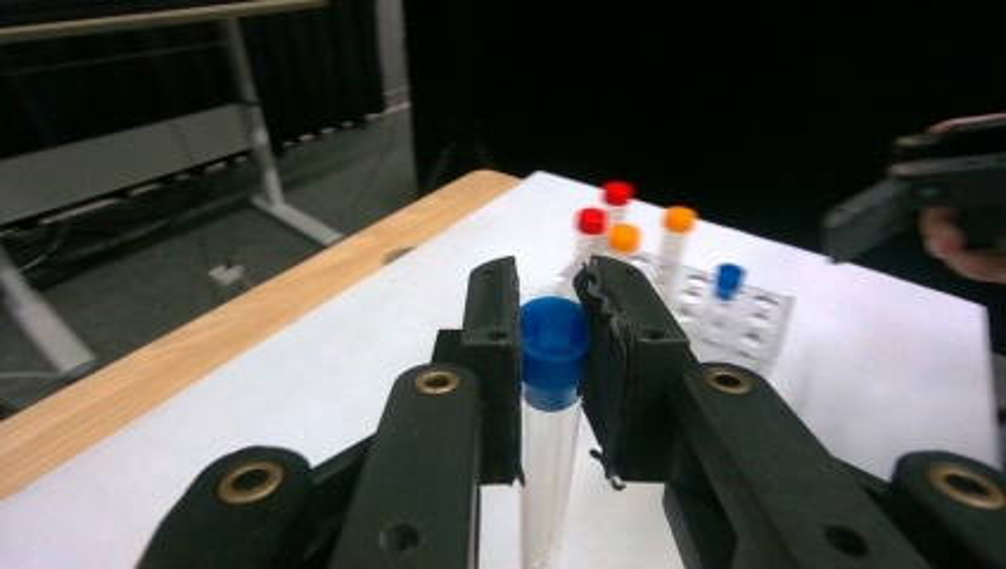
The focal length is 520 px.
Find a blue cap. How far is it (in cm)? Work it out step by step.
Position in the image: (551, 335)
Edges: (554, 297), (554, 411)
Span in the image = 411 - 297 = 114 px
True span ≈ 2.1 cm
Distance = focal length * true span / span in the image = 520 * 2.1 / 114 = 9.6 cm
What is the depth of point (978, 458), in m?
0.348
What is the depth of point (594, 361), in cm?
8.7
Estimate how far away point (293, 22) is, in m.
2.103
